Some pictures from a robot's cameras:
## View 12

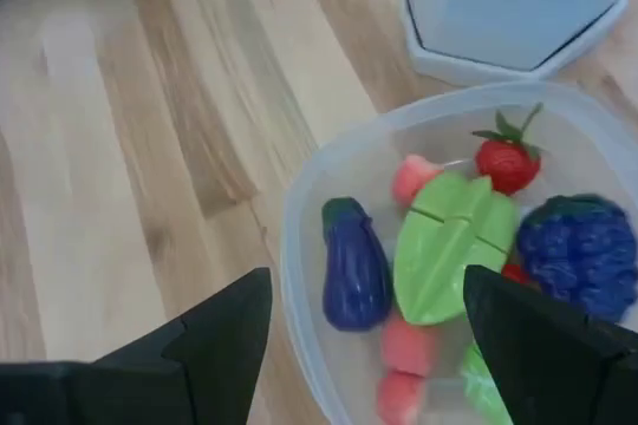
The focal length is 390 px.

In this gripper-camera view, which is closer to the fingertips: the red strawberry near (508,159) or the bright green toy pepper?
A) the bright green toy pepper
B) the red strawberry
A
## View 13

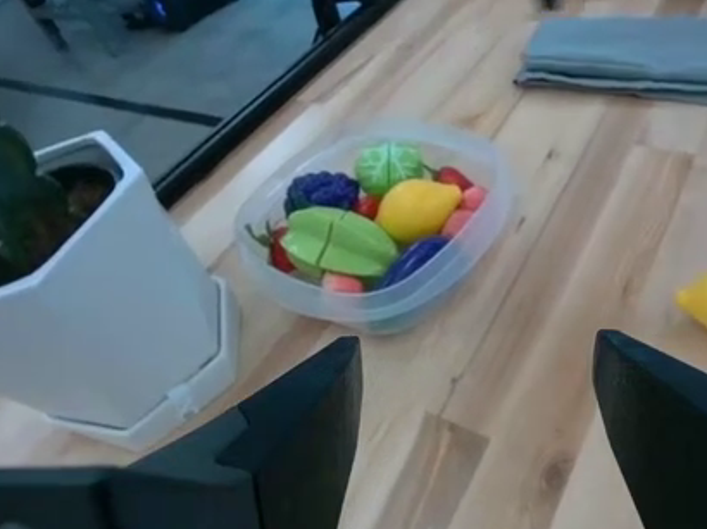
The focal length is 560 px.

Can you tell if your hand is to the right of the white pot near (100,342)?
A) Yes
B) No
A
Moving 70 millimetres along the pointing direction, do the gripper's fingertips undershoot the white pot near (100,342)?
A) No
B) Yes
B
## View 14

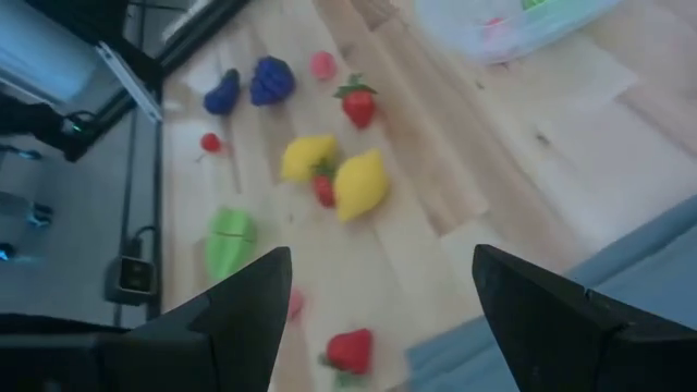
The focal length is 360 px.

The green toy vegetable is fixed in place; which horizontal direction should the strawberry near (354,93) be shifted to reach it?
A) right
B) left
B
